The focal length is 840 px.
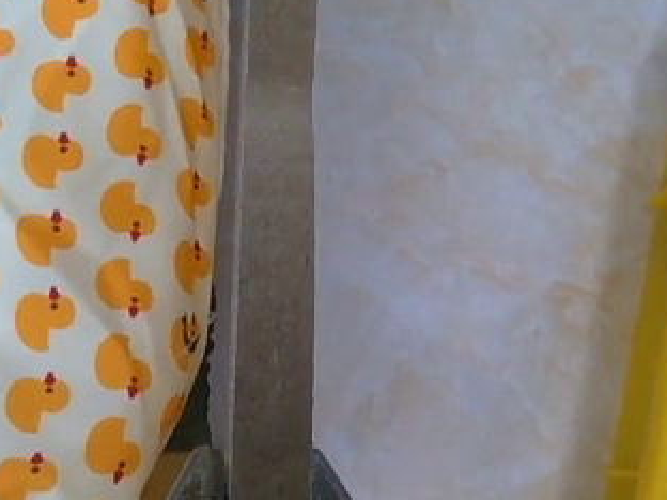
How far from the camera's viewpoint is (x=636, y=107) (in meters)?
0.41

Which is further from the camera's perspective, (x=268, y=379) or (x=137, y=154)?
(x=137, y=154)

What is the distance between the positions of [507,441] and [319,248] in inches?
4.66

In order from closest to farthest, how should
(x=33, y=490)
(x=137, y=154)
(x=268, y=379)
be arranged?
(x=268, y=379) < (x=33, y=490) < (x=137, y=154)

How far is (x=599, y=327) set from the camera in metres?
0.39

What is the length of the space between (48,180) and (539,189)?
242 millimetres

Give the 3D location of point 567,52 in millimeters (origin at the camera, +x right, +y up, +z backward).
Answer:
(110, 92, -415)

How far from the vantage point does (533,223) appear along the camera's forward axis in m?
0.39

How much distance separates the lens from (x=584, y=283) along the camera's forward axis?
390mm

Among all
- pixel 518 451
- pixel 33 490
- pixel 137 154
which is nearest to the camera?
pixel 33 490

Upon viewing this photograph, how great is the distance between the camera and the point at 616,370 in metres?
0.38

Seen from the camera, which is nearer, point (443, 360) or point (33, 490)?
point (33, 490)

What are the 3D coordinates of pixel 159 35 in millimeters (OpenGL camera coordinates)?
(-49, 60, -242)

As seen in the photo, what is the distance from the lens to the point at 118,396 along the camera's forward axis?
21.3 cm

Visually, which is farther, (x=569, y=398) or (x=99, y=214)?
(x=569, y=398)

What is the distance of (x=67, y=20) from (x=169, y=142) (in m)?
0.04

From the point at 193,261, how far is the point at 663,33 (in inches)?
11.70

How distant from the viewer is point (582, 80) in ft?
1.35

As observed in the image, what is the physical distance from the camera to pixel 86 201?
22.5cm

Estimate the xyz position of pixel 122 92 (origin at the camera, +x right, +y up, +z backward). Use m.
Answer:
(-0.058, 0.043, -0.234)

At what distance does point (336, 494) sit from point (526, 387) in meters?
0.27

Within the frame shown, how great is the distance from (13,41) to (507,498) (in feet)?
0.87

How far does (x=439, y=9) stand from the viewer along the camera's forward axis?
408 millimetres
